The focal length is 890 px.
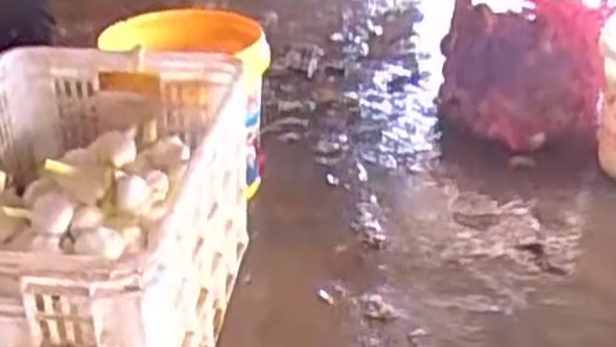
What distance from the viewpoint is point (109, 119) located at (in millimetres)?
1264

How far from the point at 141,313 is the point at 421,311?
547 mm

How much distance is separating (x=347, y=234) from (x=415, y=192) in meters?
0.181

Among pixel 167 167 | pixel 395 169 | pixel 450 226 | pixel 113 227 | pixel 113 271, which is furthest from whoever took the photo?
pixel 395 169

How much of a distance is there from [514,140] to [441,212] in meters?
0.248

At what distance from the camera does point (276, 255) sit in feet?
4.420

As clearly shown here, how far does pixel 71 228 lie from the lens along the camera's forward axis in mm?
1065

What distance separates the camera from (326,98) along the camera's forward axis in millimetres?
1841

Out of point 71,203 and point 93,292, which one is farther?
point 71,203

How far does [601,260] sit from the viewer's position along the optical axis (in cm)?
140.7

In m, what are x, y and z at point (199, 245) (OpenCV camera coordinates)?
(-0.127, 0.084, 1.040)

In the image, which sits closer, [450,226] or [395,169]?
[450,226]

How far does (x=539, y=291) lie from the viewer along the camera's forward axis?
132.1 centimetres

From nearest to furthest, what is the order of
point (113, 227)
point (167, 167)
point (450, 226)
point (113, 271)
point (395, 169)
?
point (113, 271) < point (113, 227) < point (167, 167) < point (450, 226) < point (395, 169)

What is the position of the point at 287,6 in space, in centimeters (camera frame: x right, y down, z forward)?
(-5.4, -43.8, 236.9)

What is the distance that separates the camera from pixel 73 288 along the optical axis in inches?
32.09

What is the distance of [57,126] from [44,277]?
1.693 feet

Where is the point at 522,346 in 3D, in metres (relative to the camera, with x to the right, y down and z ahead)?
(0.279, 0.225, 1.165)

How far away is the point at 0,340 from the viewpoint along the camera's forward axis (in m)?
0.870

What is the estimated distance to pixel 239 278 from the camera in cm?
127.6

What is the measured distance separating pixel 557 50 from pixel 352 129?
0.502 metres

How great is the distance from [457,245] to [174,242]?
0.616 metres
